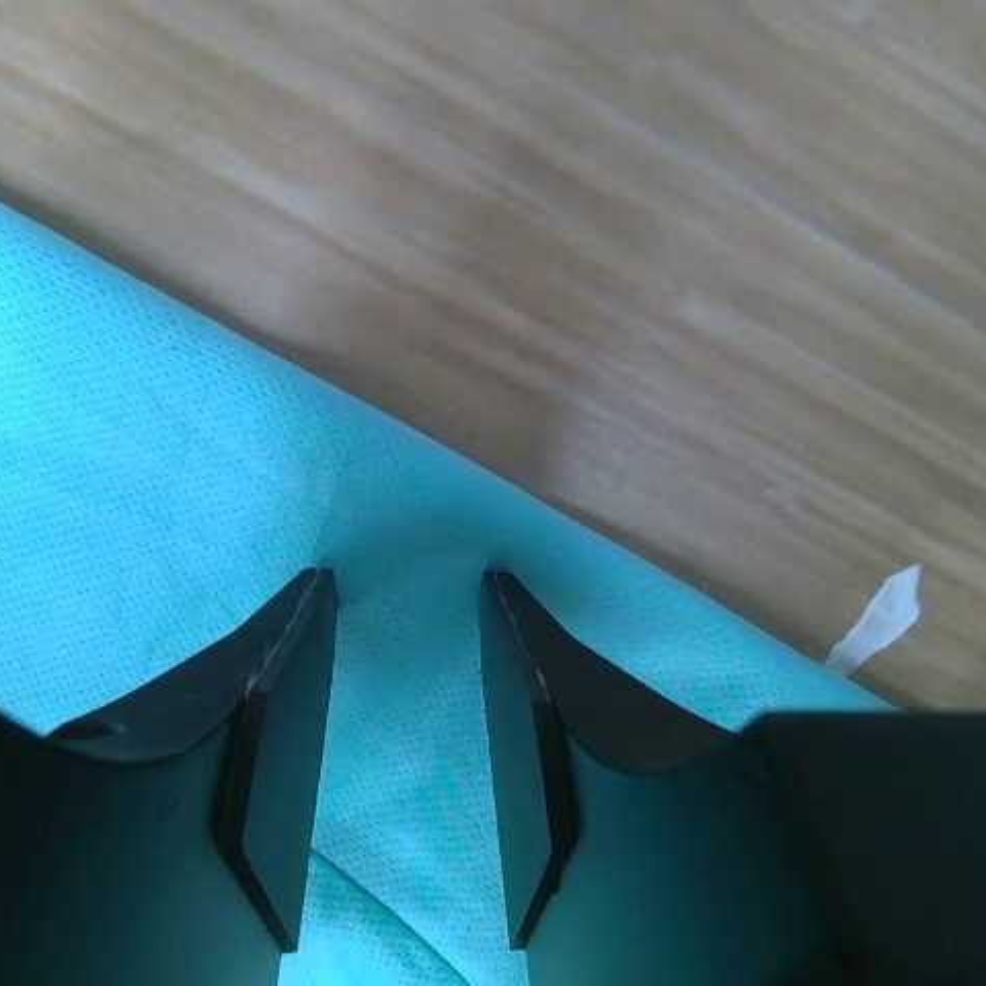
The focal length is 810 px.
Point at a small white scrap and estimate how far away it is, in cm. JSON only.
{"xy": [892, 611], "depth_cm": 15.3}
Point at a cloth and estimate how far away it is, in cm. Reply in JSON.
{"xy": [38, 481], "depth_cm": 14.5}
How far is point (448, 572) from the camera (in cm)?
14.8
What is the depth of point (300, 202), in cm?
13.4
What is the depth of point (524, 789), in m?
0.089
